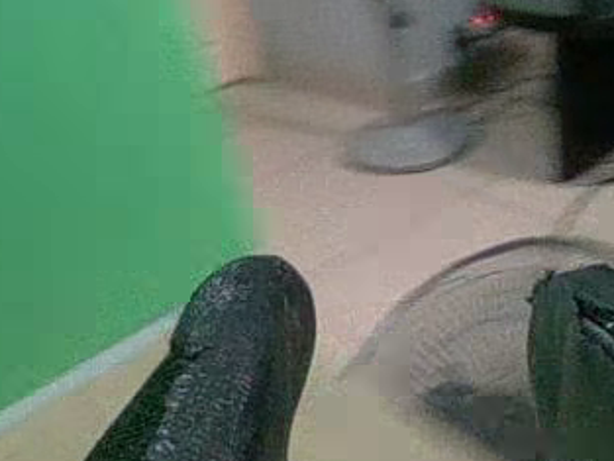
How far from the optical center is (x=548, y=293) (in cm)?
9.3

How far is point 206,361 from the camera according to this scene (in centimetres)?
7.2

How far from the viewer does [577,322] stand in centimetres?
7.9

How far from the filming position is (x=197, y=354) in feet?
0.243

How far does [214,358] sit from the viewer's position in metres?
0.073

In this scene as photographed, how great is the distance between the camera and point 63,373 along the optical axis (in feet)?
1.514

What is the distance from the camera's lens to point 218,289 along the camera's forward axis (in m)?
0.089

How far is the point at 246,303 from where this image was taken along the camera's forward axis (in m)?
0.083

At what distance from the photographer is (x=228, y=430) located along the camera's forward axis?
0.065 metres
